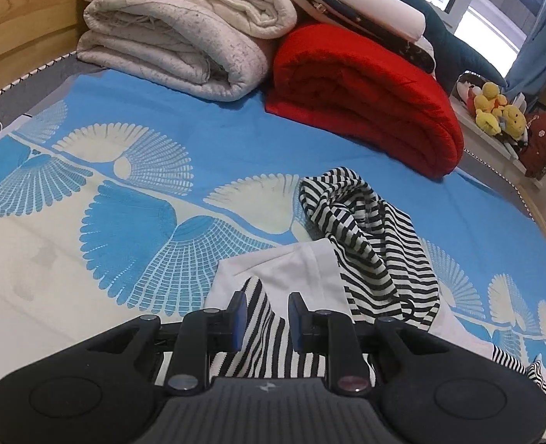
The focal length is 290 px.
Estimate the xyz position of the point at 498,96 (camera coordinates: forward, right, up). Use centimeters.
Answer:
(103.9, 116.8, 66.1)

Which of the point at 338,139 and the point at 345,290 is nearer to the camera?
the point at 345,290

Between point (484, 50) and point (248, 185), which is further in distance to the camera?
point (484, 50)

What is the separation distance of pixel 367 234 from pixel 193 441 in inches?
17.91

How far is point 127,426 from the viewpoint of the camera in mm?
40

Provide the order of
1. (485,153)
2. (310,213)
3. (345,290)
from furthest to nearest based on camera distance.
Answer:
1. (485,153)
2. (310,213)
3. (345,290)

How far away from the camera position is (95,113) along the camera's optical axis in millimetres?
466

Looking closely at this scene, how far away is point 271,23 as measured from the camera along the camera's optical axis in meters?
0.553

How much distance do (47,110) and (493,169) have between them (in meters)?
1.738

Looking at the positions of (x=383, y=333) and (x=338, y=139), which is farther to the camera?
(x=338, y=139)

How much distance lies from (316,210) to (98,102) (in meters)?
0.498

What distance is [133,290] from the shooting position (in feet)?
0.953

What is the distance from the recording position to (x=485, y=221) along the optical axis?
0.716 meters

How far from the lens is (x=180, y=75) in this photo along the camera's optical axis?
596mm

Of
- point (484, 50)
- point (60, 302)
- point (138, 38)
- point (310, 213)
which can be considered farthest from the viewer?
point (484, 50)

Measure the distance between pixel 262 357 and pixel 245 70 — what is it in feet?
1.821

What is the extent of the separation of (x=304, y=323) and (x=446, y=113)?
28.23 inches

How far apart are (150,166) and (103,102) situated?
0.244 m

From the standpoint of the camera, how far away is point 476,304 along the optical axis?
0.466 meters

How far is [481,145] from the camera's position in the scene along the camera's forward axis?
1077 millimetres

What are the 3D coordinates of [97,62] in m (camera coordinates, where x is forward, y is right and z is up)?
(0.583, -0.470, 0.433)

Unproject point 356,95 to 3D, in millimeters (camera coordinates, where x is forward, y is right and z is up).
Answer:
(603, 194, 293)

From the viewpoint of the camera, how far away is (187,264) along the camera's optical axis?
0.337 meters
